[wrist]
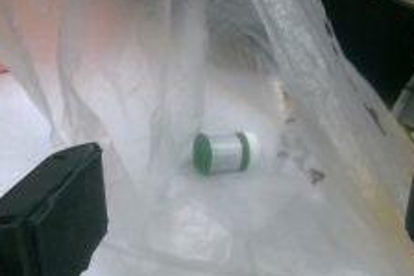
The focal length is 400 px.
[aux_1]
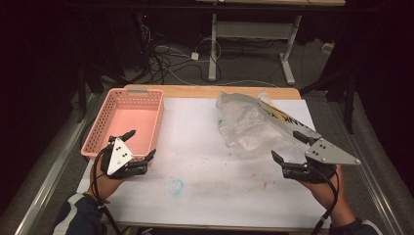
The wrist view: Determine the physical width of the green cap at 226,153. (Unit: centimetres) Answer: about 3.5 cm
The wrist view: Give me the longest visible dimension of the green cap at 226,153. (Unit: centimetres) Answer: about 6.1 cm
